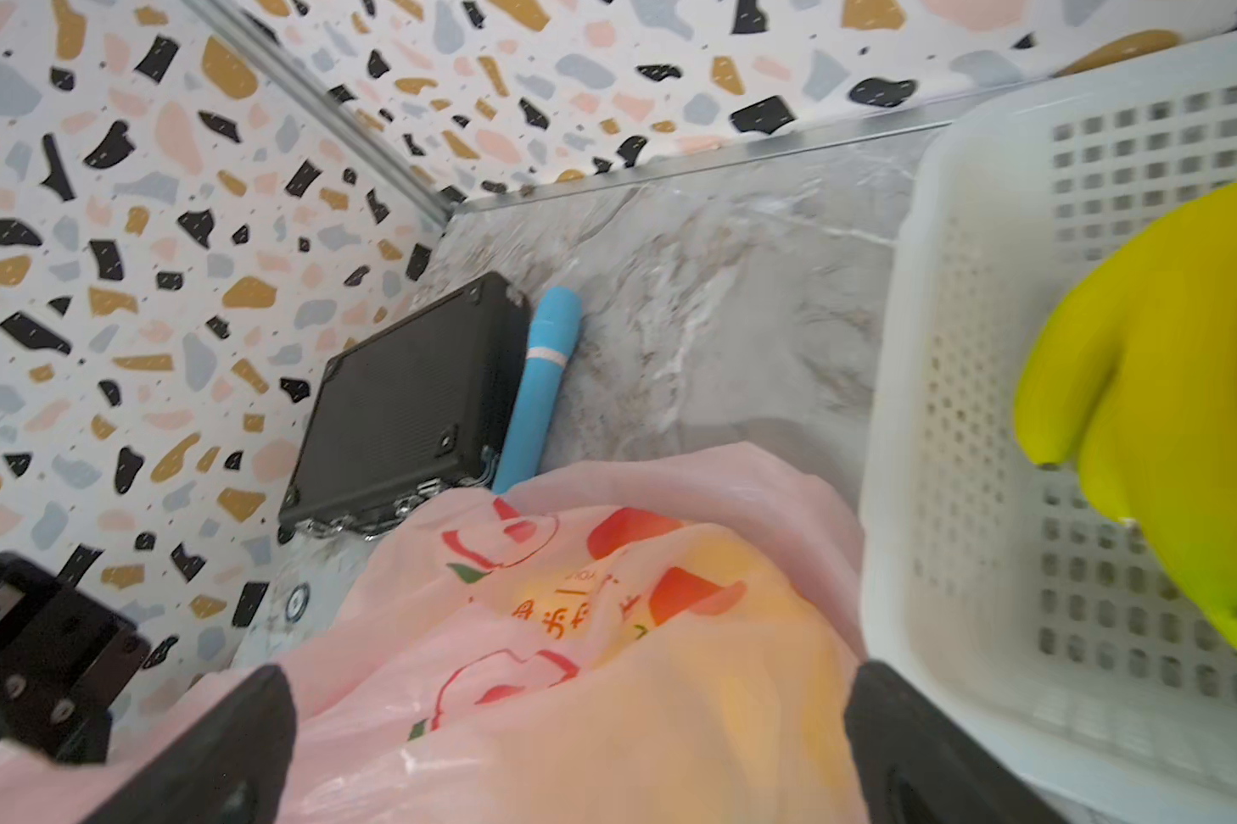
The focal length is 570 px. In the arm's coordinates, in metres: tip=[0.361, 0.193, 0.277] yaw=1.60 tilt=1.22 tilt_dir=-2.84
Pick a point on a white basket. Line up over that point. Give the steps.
White basket: pixel (943, 392)
Going straight down, the gripper lands at: (912, 799)
Gap right in the image ≈ 0.072 m
Gap up in the image ≈ 0.128 m
Image right, in the arm's axes = (cos(yaw), sin(yaw)) = (cos(1.60), sin(1.60)) = (-0.029, 1.000)
Image up, in the arm's axes = (-sin(yaw), cos(yaw)) = (-1.000, -0.029)
Move = gap right × image right + gap up × image up = 0.072 × (-0.029, 1.000) + 0.128 × (-1.000, -0.029) = (-0.130, 0.068) m
Goal = tip + move = (0.361, 0.193) + (-0.130, 0.068) = (0.231, 0.261) m
Length of the move = √((-0.130)² + 0.068²) = 0.147 m
Lined up before the move (within 0.02 m)? 0.147 ≥ 0.02, so no
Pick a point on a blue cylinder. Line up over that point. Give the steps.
Blue cylinder: pixel (545, 384)
Going straight down, the gripper lands at: (912, 799)
Gap right in the image ≈ -0.196 m
Gap up in the image ≈ 0.282 m
Image right, in the arm's axes = (cos(yaw), sin(yaw)) = (cos(1.60), sin(1.60)) = (-0.029, 1.000)
Image up, in the arm's axes = (-sin(yaw), cos(yaw)) = (-1.000, -0.029)
Move = gap right × image right + gap up × image up = -0.196 × (-0.029, 1.000) + 0.282 × (-1.000, -0.029) = (-0.276, -0.204) m
Goal = tip + move = (0.361, 0.193) + (-0.276, -0.204) = (0.085, -0.011) m
Length of the move = √((-0.276)² + (-0.204)²) = 0.343 m
Lined up before the move (within 0.02 m)? 0.343 ≥ 0.02, so no
